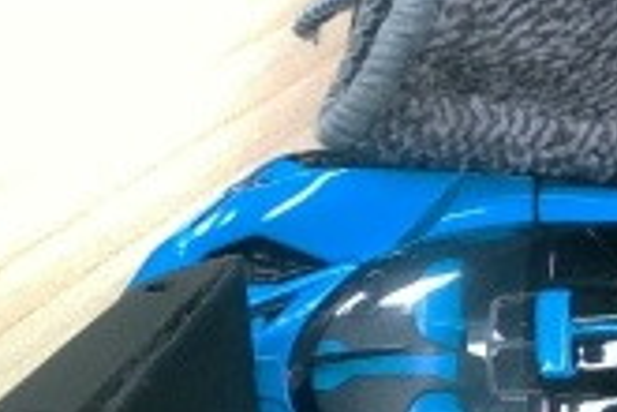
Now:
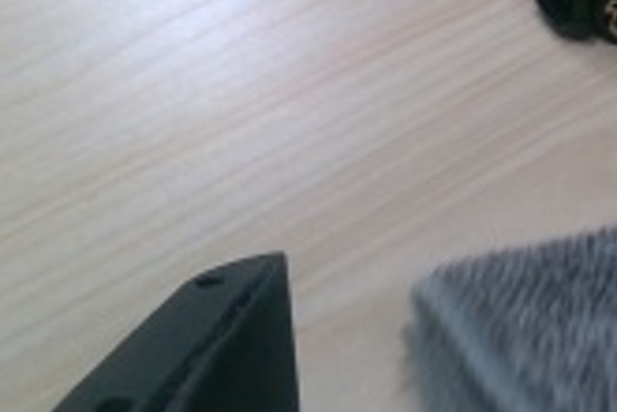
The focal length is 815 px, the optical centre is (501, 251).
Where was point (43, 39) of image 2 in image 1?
out of view
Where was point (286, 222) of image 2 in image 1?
out of view
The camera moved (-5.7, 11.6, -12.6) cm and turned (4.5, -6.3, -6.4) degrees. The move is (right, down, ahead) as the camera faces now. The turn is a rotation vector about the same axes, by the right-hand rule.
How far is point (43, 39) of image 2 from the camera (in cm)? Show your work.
Same point in image 1: out of view, so can't triangulate
Depth ≈ 21.7 cm
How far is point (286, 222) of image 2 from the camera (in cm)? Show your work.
Same point in image 1: out of view, so can't triangulate
Depth ≈ 18.6 cm
